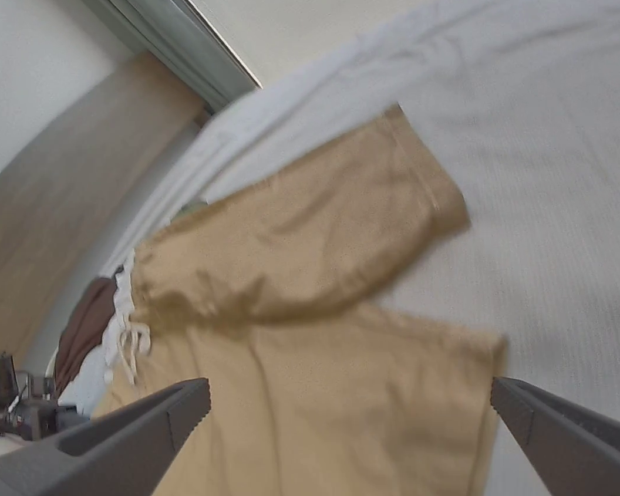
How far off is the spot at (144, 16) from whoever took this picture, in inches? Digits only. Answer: 39.1
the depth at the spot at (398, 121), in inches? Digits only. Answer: 13.1
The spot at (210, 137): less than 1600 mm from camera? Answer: Yep
